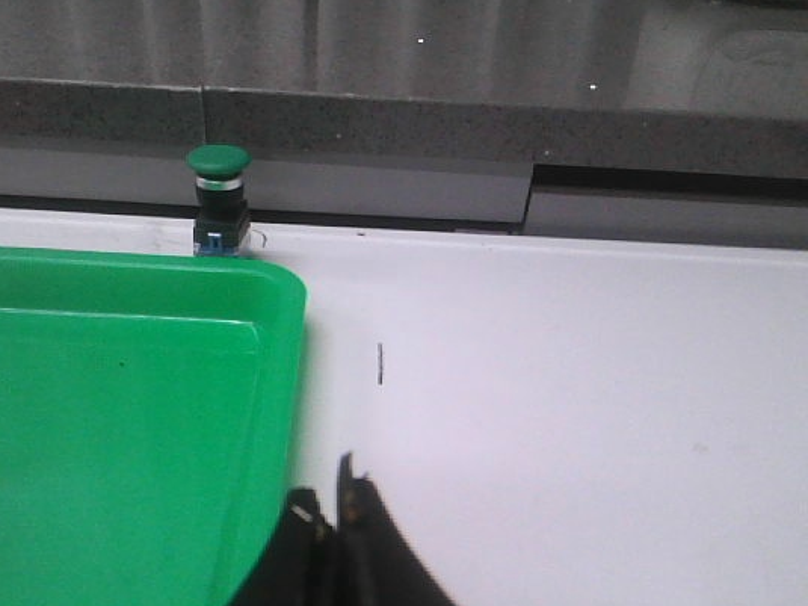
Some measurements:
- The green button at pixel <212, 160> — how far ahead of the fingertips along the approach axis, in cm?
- Approx. 34.7 centimetres.
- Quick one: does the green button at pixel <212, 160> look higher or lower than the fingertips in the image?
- Higher.
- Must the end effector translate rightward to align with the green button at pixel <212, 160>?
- No.
